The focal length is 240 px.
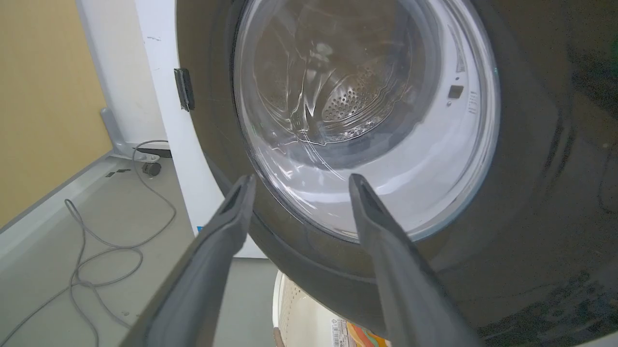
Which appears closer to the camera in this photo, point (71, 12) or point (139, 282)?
point (139, 282)

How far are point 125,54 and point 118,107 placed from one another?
0.224 metres

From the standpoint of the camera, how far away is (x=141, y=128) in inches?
39.31

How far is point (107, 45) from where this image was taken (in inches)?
32.35

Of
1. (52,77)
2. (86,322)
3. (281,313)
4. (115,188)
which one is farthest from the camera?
(115,188)

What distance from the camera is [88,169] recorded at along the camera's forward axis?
86.4 centimetres

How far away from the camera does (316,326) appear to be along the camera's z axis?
1.665ft

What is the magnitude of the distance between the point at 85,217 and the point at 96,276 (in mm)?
282

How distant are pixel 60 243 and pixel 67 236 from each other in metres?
0.026

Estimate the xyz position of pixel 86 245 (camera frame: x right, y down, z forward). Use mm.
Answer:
(-639, 232, 665)

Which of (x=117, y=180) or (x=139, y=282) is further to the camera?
(x=117, y=180)

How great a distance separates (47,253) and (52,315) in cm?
22.9

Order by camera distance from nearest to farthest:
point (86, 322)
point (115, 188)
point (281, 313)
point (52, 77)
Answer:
point (281, 313), point (86, 322), point (52, 77), point (115, 188)

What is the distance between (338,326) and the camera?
0.506 meters

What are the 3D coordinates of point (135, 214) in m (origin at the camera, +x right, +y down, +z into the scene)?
(-0.568, 0.161, 0.781)

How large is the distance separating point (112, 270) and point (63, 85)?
623mm

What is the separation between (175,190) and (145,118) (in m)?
0.348

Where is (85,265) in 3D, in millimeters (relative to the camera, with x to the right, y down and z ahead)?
(-591, 269, 611)

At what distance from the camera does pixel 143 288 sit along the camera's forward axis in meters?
0.568

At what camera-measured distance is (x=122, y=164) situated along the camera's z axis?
40.09 inches

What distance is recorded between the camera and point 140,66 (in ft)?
2.847

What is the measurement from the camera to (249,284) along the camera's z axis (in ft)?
1.935

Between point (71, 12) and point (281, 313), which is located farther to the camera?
point (71, 12)
